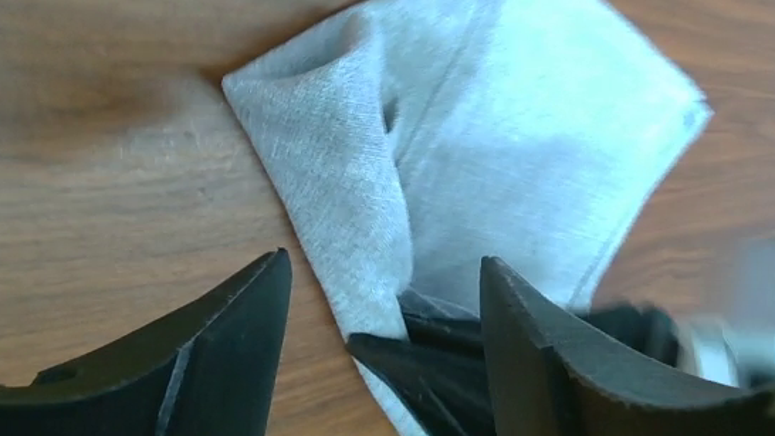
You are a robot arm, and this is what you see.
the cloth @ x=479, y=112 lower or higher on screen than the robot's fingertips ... higher
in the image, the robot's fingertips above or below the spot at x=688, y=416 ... above
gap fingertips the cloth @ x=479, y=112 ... 13.3 centimeters
